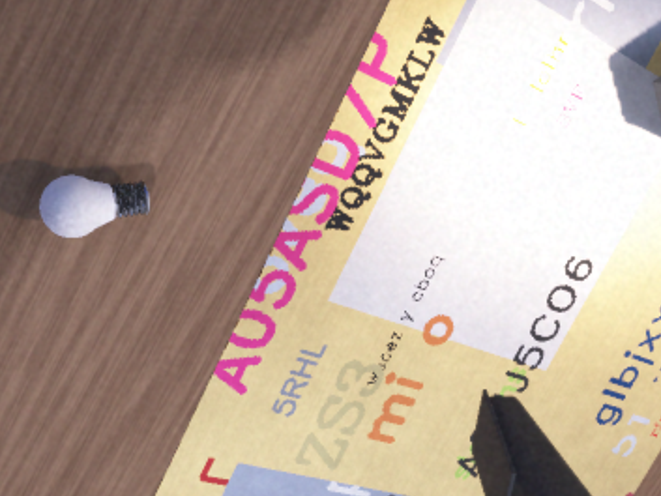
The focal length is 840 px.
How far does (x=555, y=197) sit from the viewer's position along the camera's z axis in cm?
38.0

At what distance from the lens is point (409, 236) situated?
1.157 feet

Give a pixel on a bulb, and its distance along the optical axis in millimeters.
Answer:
(88,204), 267 millimeters

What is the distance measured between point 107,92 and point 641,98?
0.768ft

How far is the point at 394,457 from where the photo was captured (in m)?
0.396

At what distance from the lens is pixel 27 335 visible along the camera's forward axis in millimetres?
294

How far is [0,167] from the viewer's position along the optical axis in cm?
26.9

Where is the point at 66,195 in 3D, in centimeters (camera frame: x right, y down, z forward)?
(-8.5, -1.7, 26.4)

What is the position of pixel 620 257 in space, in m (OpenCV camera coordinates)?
(0.136, 0.004, 0.412)

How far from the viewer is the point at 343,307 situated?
0.351m

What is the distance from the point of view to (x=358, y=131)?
1.062 feet

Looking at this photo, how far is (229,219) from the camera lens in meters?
0.313
